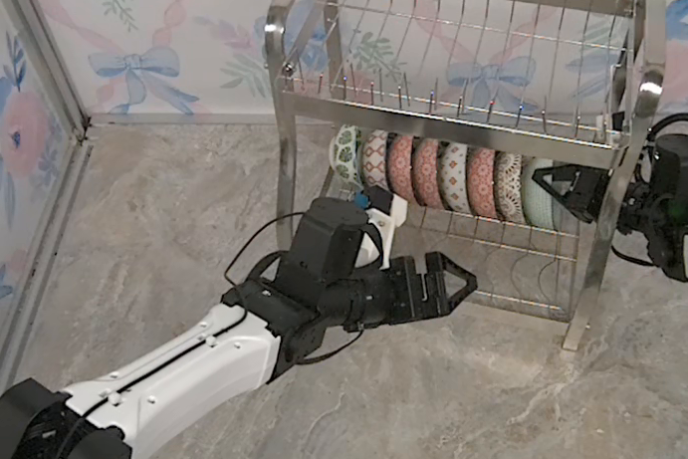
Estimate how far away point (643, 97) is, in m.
0.717
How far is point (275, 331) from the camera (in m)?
0.609
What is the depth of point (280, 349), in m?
0.617
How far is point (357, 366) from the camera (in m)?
0.956
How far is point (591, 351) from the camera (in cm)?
97.1
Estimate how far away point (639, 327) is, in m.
0.996
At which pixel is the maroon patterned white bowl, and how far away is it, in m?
(509, 164), 1.006 m
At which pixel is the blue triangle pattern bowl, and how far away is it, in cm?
(374, 143), 102.7 cm
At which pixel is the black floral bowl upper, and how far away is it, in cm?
(482, 190), 99.9 cm
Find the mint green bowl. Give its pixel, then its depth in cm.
(542, 208), 99.1 cm
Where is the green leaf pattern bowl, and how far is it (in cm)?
(344, 181), 104.2 cm
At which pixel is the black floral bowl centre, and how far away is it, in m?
(400, 150), 1.023 m
